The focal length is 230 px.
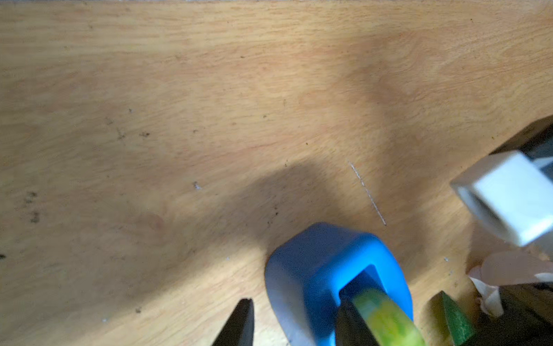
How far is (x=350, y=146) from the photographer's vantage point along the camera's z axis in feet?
0.564

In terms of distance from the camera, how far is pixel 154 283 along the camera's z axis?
4.60 inches

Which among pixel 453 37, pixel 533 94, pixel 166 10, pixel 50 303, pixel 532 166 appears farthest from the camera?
pixel 533 94

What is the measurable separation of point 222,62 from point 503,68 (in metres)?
0.350

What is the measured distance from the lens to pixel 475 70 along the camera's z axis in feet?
0.833

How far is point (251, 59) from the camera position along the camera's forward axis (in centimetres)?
15.5

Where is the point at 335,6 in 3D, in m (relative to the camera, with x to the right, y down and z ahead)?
(0.048, -0.126, 0.189)

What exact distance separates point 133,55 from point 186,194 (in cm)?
7.5

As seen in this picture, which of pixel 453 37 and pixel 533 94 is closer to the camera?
pixel 453 37

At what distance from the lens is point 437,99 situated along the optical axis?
0.722 ft

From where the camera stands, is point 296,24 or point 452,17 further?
point 452,17

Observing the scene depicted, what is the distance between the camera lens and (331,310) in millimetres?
95

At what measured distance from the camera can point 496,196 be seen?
0.085m

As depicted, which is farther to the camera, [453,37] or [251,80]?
[453,37]

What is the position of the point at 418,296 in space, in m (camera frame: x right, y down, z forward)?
(0.110, 0.090, 0.174)

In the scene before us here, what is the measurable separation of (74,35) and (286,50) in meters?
0.117

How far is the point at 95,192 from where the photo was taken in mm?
115

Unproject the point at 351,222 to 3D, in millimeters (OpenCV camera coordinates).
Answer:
(53, 33, 163)

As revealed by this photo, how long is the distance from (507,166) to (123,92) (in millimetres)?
176

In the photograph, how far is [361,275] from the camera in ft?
0.362

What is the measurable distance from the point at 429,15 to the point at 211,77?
238 mm

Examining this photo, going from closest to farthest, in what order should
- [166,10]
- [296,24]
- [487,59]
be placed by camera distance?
[166,10]
[296,24]
[487,59]

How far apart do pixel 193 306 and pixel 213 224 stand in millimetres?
39
